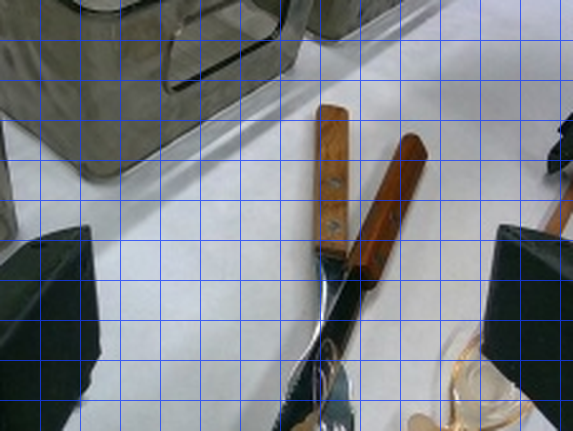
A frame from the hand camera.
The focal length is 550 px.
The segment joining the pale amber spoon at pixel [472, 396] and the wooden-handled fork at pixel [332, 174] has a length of 104 mm.
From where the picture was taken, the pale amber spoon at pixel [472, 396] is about 198 mm away.
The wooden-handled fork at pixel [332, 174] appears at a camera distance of 244 mm.
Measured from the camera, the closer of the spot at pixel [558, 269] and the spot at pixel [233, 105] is the spot at pixel [558, 269].
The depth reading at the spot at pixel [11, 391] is 64 mm.
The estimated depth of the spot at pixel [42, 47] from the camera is 190 mm.
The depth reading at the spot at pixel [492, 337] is 100 mm.
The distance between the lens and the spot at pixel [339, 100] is 306 mm.
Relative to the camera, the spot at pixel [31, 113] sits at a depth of 220 mm.
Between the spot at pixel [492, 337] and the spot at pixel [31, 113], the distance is 196 mm.
